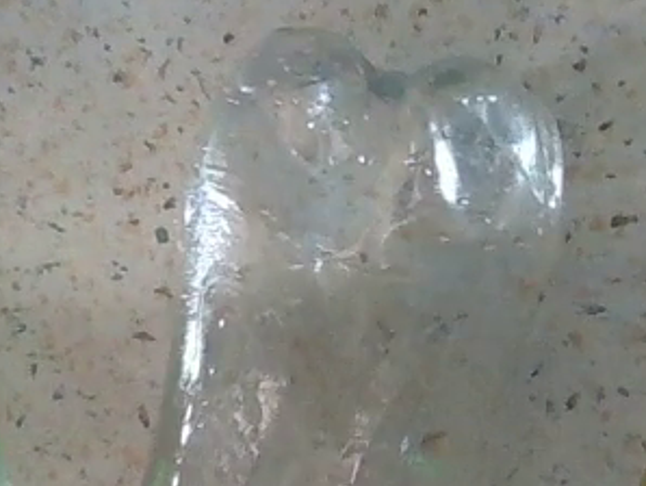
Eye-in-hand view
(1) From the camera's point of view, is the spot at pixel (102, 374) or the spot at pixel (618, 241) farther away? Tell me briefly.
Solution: The spot at pixel (102, 374) is the more distant one.
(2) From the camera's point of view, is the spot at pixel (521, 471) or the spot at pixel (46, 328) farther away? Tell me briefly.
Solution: The spot at pixel (46, 328) is the more distant one.
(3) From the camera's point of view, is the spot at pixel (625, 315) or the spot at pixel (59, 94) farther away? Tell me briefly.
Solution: The spot at pixel (59, 94) is the more distant one.
